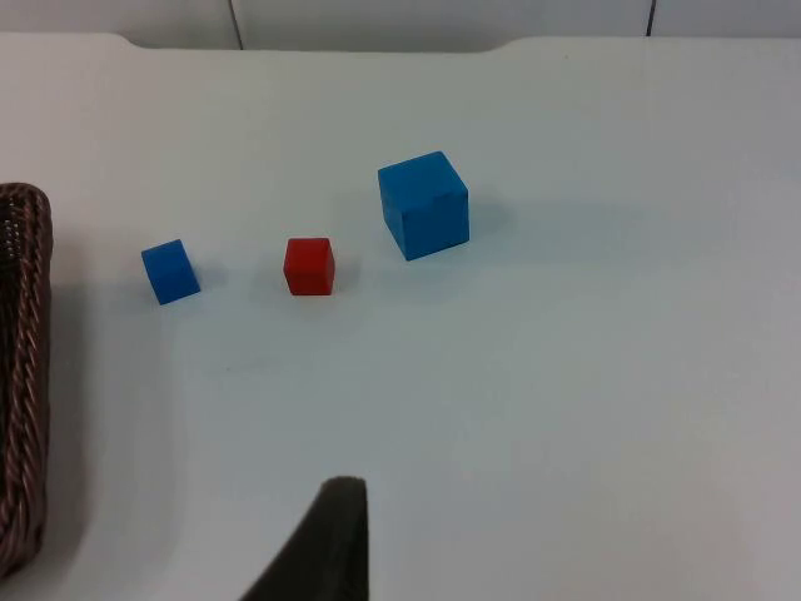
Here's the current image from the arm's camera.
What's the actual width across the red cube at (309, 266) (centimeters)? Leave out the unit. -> 3.4
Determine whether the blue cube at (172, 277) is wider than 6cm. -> No
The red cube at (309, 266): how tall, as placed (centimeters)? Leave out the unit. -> 2.8
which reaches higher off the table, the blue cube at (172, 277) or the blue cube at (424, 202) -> blue cube at (424, 202)
